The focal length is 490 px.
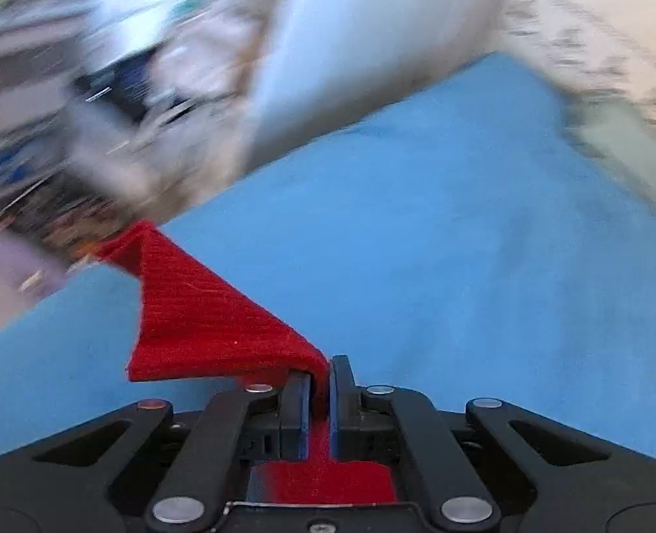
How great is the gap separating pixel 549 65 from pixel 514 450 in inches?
55.27

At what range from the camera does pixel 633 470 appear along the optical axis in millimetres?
62

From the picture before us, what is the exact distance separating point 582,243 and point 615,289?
7.5cm

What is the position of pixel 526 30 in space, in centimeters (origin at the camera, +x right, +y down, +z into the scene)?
(56.9, -67.0, 118.6)

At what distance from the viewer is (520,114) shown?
81.6 cm

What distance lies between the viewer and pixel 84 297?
239mm

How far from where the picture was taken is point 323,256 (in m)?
0.334

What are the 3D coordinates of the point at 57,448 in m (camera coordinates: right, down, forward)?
(-0.048, 0.033, 0.072)

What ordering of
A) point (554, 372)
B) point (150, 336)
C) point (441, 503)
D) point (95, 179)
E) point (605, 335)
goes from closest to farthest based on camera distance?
point (441, 503), point (150, 336), point (554, 372), point (605, 335), point (95, 179)

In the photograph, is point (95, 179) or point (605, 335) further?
point (95, 179)

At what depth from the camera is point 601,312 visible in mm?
454

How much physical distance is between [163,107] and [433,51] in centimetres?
88.3

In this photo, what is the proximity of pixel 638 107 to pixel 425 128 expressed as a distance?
3.223 ft

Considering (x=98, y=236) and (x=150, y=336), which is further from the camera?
(x=98, y=236)

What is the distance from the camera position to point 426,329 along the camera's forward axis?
329 mm

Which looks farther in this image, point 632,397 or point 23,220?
point 23,220

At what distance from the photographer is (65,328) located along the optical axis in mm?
220

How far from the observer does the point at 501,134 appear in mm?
689

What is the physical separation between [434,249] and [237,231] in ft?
0.557

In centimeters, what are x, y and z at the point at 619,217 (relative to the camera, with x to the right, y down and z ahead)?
(47.9, -7.8, 69.5)

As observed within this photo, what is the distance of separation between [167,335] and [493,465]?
0.101 m

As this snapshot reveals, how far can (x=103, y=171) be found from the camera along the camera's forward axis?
0.729 meters

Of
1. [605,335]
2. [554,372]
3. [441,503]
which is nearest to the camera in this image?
[441,503]
